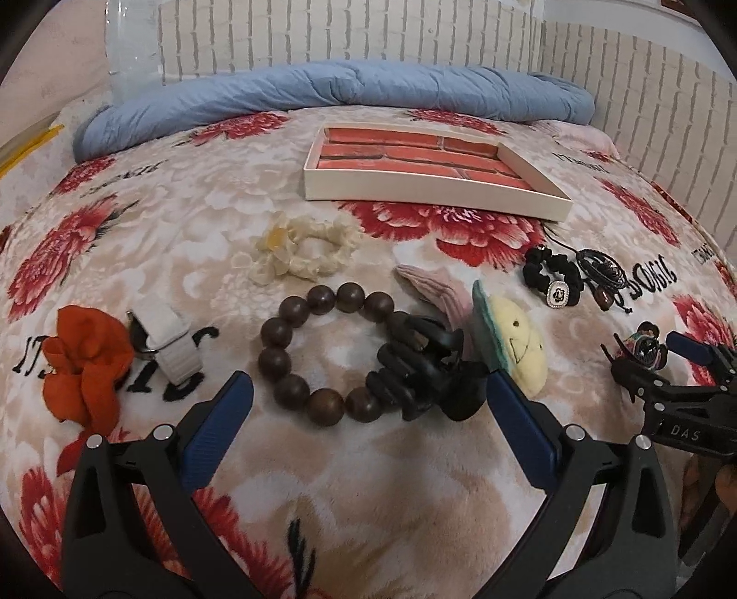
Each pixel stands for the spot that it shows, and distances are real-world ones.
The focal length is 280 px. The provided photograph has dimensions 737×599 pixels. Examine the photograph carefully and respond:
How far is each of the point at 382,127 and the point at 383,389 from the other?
0.449 meters

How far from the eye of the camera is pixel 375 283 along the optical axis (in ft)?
0.677

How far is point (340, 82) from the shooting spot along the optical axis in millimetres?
653

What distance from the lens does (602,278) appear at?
208 mm

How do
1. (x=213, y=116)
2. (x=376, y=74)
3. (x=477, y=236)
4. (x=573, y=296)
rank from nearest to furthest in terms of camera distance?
(x=573, y=296) → (x=477, y=236) → (x=213, y=116) → (x=376, y=74)

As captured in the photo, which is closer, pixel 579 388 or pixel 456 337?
pixel 456 337

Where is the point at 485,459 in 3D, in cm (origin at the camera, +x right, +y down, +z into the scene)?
(5.8, 8.3, 11.6)

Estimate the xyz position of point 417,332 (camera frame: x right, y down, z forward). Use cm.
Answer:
(2.1, 1.7, 12.0)

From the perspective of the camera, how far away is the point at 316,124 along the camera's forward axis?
20.89 inches

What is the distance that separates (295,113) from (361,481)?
0.796 m

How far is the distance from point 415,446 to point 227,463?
94 millimetres

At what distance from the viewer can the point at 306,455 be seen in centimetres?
11.8

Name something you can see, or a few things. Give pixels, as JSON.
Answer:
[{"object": "white watch band", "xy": [168, 344]}, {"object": "wooden bead bracelet", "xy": [317, 352]}, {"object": "white brick-pattern wall", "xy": [349, 32]}]

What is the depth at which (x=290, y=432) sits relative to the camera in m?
0.126

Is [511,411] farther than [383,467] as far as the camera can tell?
No

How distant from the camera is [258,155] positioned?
38.5 cm

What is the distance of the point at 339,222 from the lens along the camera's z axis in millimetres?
254

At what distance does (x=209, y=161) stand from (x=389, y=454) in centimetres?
48.1
